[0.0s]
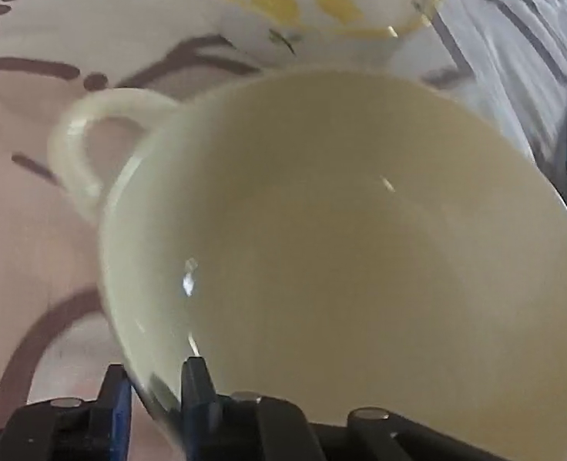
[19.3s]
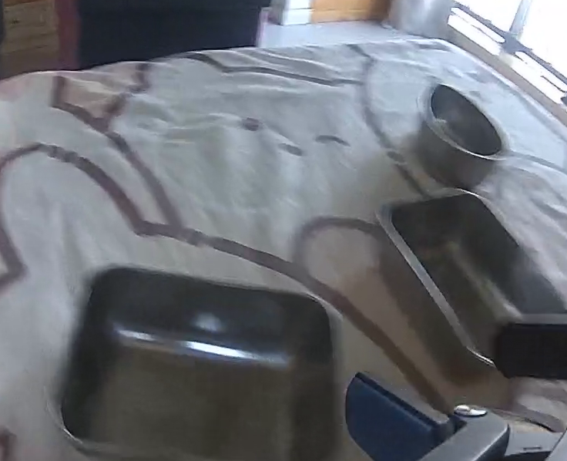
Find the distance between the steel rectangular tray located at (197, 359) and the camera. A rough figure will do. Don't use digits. Three hundred nineteen millimetres.
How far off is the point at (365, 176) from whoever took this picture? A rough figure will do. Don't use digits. Four hundred eighty-four millimetres.
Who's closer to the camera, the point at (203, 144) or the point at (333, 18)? The point at (203, 144).
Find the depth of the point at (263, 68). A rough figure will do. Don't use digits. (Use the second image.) Five hundred seventy-seven millimetres.
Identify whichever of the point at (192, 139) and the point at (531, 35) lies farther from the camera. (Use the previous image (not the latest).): The point at (531, 35).
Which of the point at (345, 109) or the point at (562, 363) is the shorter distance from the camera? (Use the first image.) The point at (562, 363).
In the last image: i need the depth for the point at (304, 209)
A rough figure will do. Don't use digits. Four hundred thirty-seven millimetres.
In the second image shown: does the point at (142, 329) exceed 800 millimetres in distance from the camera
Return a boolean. False
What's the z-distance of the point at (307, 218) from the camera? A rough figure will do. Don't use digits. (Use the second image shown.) Four hundred thirty millimetres.
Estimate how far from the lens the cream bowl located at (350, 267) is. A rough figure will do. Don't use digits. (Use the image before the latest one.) Two hundred eighteen millimetres.
